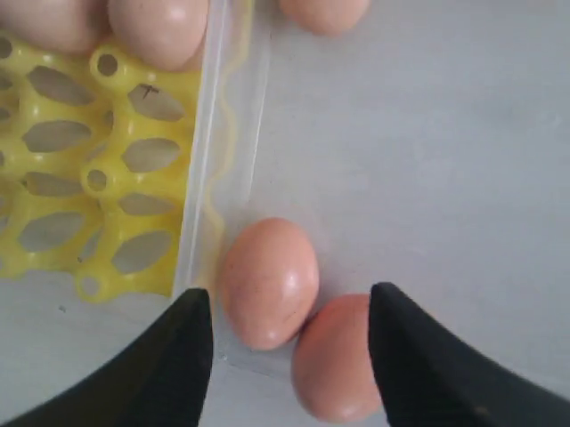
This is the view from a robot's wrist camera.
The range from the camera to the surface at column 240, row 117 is 8 inches.
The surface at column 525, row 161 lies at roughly 8 inches from the camera.
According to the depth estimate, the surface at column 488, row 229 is 8 inches from the camera.
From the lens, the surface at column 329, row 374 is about 7 inches away.
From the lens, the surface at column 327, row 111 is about 8 inches away.
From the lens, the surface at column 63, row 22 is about 7 inches away.
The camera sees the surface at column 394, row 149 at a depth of 8 inches.
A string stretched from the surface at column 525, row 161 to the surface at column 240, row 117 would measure 5 inches.
